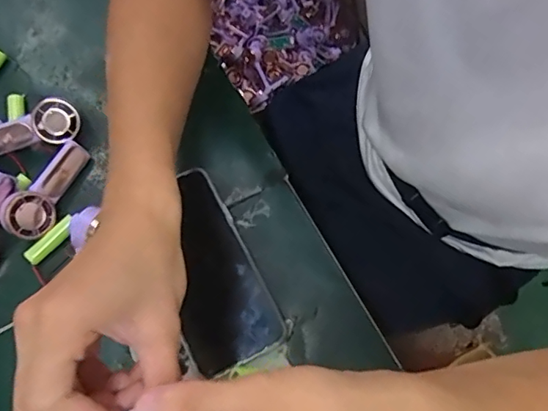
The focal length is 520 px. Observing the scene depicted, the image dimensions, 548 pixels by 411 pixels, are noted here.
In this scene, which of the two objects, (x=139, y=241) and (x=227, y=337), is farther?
(x=227, y=337)

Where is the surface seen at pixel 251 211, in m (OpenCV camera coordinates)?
(-0.019, 0.005, 0.455)

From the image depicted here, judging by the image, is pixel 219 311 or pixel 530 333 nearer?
pixel 219 311

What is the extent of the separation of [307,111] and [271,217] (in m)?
0.21

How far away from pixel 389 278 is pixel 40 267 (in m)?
0.36

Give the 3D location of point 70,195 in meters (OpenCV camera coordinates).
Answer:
(-0.180, -0.009, 0.459)

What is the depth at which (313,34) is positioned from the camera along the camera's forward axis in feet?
3.71

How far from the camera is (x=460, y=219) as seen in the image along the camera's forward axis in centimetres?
46.0

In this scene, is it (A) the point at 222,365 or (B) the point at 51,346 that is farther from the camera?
(A) the point at 222,365

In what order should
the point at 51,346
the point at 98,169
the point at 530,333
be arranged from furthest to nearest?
the point at 530,333 → the point at 98,169 → the point at 51,346

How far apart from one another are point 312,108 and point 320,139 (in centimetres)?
3.8

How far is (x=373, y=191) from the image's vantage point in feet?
2.02

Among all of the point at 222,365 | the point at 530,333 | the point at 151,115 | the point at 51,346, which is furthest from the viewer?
the point at 530,333

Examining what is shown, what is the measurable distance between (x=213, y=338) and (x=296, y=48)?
0.82m

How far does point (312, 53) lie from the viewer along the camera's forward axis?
3.678 feet

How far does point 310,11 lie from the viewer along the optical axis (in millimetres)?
1162

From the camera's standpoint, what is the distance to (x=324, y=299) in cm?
43.6

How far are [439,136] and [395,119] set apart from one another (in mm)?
62

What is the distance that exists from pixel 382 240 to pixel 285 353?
230mm

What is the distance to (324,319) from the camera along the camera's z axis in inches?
16.98

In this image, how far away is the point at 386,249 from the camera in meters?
0.60

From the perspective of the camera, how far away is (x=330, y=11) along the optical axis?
1.16m

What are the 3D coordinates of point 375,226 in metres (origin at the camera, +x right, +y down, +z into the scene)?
(0.119, 0.024, 0.607)
